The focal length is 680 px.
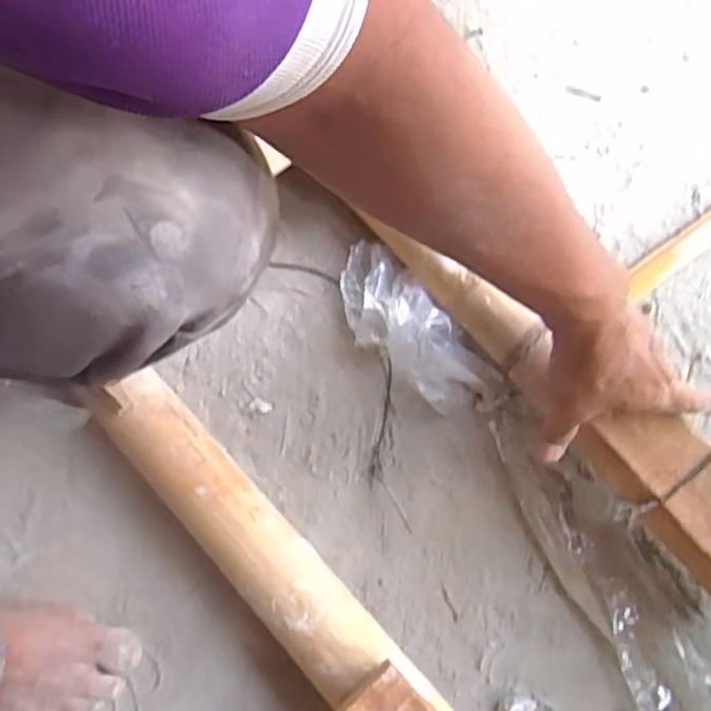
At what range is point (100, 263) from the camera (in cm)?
26.6

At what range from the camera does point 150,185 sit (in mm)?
260

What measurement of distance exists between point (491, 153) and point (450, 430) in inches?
13.98

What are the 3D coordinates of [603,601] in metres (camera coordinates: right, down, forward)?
(0.197, 0.195, 0.538)

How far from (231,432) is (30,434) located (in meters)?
0.176

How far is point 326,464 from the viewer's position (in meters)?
0.591

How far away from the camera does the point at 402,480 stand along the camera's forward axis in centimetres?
58.8

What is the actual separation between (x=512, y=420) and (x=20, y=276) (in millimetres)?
432

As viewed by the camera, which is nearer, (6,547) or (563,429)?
(563,429)

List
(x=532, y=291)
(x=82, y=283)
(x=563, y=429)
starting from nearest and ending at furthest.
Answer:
(x=82, y=283)
(x=532, y=291)
(x=563, y=429)

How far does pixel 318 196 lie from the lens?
2.070ft

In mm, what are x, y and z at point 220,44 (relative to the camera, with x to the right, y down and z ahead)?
(-37, -85, 186)

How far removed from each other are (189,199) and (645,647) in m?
0.505

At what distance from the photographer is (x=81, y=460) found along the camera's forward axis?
1.970 feet

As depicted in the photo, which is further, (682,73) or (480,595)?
(682,73)

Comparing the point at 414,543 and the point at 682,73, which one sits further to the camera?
the point at 682,73

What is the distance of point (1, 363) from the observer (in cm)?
29.6

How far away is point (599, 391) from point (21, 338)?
0.322 m

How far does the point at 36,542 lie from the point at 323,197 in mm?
397

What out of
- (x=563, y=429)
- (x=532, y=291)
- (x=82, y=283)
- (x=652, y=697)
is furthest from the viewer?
(x=652, y=697)

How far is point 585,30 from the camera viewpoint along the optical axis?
0.653m

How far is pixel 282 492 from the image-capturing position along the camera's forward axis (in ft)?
1.901

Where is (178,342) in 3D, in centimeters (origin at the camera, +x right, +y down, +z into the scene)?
(-8.4, -0.6, 32.2)
